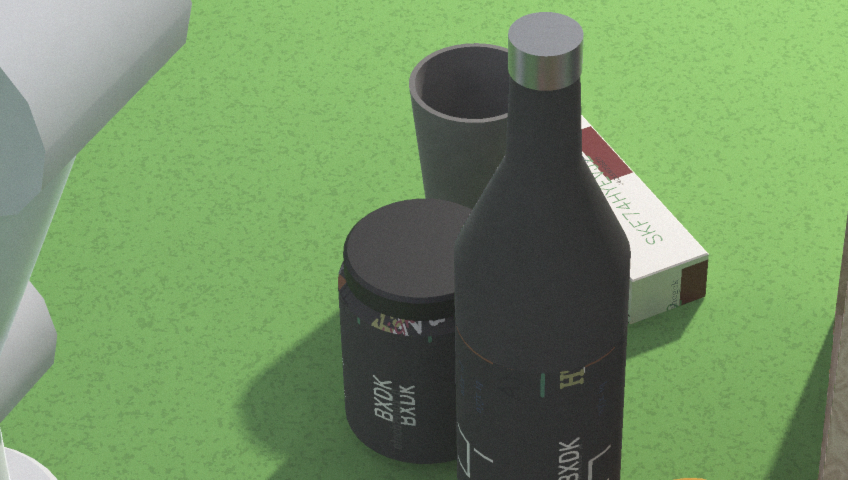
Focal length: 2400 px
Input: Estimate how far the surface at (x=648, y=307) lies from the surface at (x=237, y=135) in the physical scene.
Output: 0.28 m
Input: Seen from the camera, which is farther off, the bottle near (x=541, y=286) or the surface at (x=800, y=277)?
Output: The surface at (x=800, y=277)
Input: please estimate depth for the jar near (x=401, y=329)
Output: 1.13 m
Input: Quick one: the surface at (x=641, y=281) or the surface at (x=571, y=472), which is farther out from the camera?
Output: The surface at (x=641, y=281)
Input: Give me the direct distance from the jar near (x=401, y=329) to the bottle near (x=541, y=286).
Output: 0.15 m
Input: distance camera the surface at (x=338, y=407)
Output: 1.23 m
